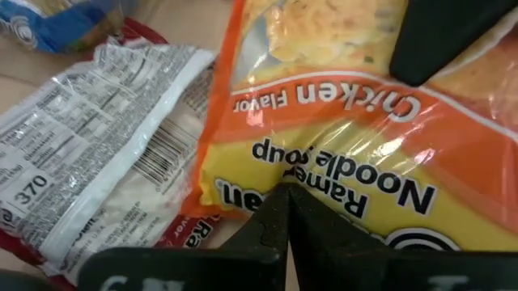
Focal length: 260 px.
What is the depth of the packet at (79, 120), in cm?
12.2
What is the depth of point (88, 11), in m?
0.15
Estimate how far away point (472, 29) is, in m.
0.07
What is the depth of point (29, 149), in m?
0.12
